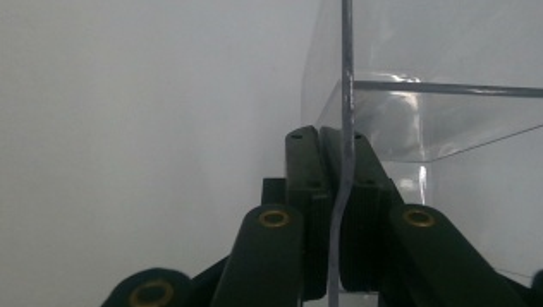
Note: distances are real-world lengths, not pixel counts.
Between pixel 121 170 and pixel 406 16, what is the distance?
0.20 meters

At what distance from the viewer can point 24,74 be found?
19.8cm

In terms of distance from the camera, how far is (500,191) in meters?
0.22

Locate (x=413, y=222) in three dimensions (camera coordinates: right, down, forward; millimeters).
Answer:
(26, 13, 69)

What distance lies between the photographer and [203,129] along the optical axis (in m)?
0.20

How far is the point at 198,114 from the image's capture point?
20.4 centimetres

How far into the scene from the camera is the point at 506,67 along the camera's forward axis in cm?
23.6

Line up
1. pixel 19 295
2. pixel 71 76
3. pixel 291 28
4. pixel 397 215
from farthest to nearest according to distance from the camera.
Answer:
pixel 291 28 > pixel 71 76 > pixel 19 295 > pixel 397 215

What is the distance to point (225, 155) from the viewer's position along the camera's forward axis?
201 mm

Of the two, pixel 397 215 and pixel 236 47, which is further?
pixel 236 47

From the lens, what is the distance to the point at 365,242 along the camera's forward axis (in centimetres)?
7.7

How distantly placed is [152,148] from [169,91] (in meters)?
0.03

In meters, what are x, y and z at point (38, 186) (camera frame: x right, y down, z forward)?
(-0.114, 0.016, 0.186)

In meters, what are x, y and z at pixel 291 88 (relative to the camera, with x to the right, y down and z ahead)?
(0.012, -0.038, 0.214)

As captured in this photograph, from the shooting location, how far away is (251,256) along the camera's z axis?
6.2 cm

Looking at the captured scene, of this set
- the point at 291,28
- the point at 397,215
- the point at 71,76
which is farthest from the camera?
the point at 291,28

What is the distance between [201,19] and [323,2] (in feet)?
0.25

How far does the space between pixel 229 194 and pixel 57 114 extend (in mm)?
99

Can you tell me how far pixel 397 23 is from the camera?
0.764 feet

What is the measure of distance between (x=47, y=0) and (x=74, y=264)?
147 mm

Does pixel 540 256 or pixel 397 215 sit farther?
pixel 540 256

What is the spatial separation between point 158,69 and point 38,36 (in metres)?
0.07

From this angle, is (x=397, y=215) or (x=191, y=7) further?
(x=191, y=7)
